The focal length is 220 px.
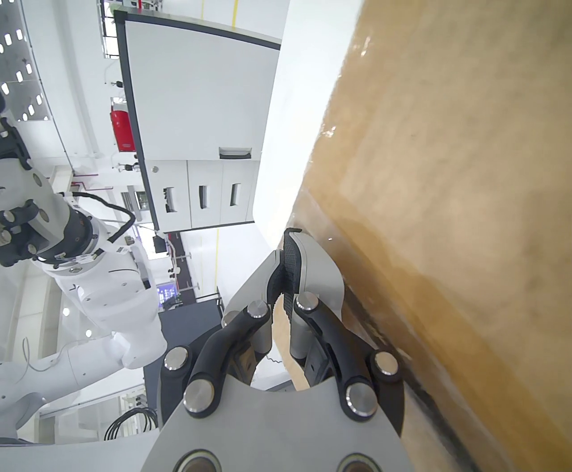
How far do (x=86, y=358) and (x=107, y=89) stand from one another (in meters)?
5.622

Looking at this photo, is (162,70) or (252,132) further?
(252,132)

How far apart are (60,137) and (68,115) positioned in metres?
0.562

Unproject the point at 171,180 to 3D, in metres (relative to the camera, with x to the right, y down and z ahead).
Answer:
(-0.377, -0.191, 0.719)

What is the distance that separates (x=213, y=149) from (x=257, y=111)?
19.1cm

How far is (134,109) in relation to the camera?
539 millimetres

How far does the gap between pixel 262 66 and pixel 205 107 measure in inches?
8.16

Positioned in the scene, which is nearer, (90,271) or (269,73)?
(90,271)

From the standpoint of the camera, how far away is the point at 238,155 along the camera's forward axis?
2.562 feet

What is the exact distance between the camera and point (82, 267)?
0.236m

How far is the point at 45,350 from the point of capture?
2.791m

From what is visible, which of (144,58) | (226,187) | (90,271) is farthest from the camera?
(226,187)

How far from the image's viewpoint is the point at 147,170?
26.16 inches

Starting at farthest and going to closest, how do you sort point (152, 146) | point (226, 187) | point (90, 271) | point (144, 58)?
point (226, 187)
point (152, 146)
point (144, 58)
point (90, 271)

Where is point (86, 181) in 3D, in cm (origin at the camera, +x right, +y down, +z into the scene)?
(-453.5, -130.4, 478.2)

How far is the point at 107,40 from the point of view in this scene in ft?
11.084

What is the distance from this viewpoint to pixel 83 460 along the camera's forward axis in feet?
0.992

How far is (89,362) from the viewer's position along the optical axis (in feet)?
1.369

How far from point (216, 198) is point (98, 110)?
17.619ft

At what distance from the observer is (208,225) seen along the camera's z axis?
3.038 ft

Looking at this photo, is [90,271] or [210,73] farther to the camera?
[210,73]

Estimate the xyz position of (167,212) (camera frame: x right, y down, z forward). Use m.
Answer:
(-0.430, -0.090, 0.796)

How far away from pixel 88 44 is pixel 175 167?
5.142m
